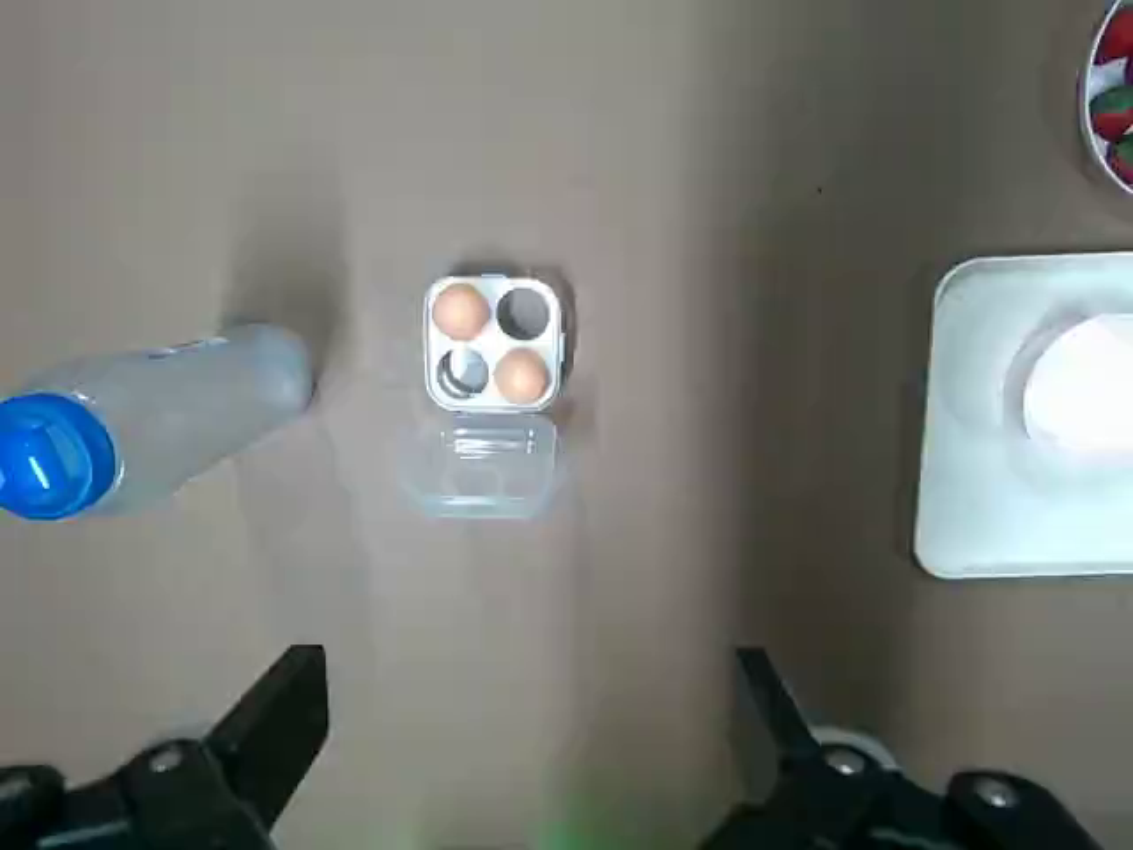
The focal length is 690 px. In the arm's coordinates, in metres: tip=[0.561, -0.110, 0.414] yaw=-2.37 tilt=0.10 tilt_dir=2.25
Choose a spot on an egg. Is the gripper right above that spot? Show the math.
Egg: at (461, 312)
Going straight down, the gripper lands at: (572, 385)
Offset right in the picture ≈ -0.079 m
Offset up in the picture ≈ 0.060 m
Picture right, in the arm's axes = (cos(yaw), sin(yaw)) = (cos(-2.37), sin(-2.37)) = (-0.717, -0.697)
Picture up, in the arm's axes = (-sin(yaw), cos(yaw)) = (0.697, -0.717)
Move = offset right × picture right + offset up × picture up = -0.079 × (-0.717, -0.697) + 0.060 × (0.697, -0.717) = (0.098, 0.012) m
New position = tip + move = (0.561, -0.110) + (0.098, 0.012) = (0.659, -0.098) m
Distance to move = √(0.098² + 0.012²) = 0.099 m
Lined up (within 0.02 m)? 0.099 ≥ 0.02, so no
